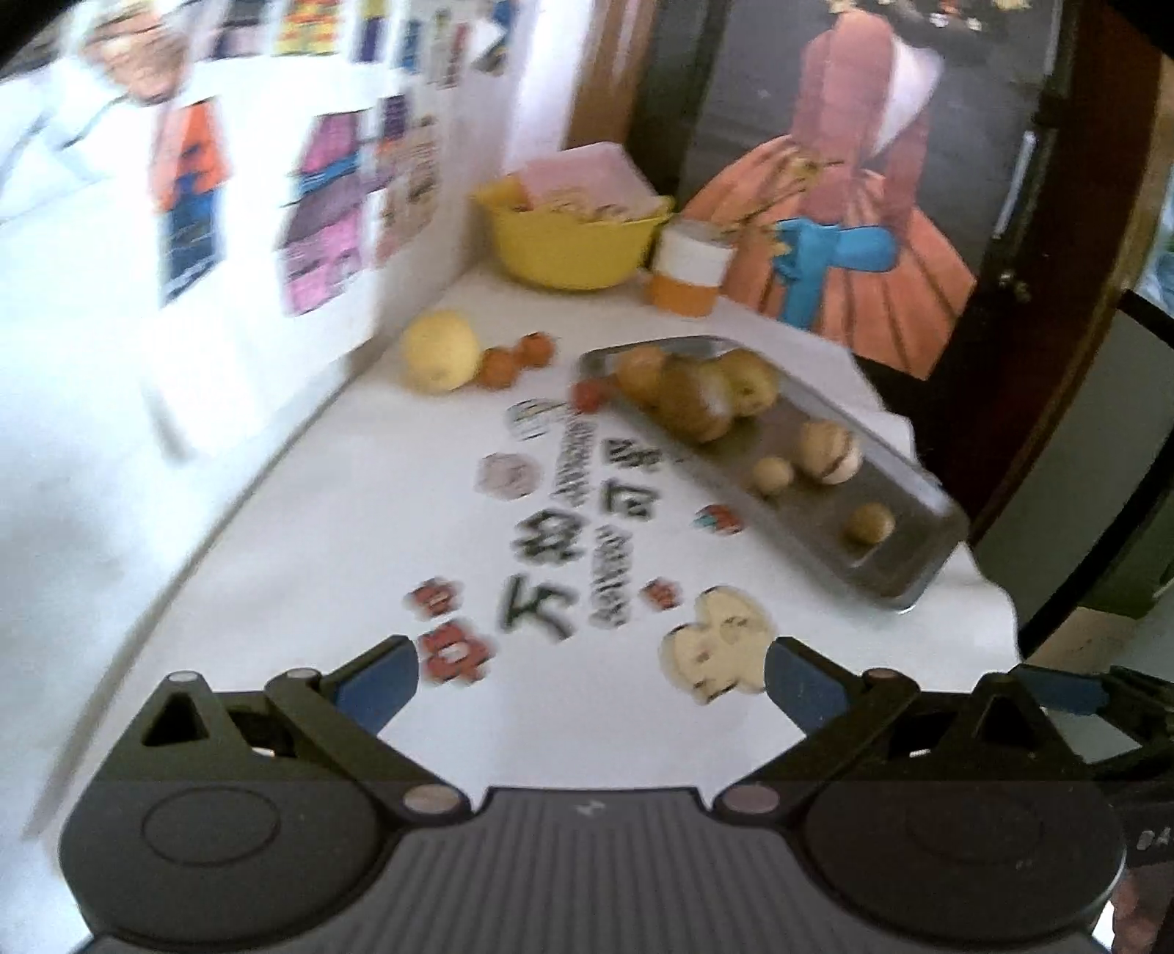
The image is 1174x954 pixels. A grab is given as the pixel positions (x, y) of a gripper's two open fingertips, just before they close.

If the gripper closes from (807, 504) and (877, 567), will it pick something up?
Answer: No

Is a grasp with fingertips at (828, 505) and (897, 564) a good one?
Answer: Yes

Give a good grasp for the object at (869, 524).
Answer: [[831, 500], [901, 564]]

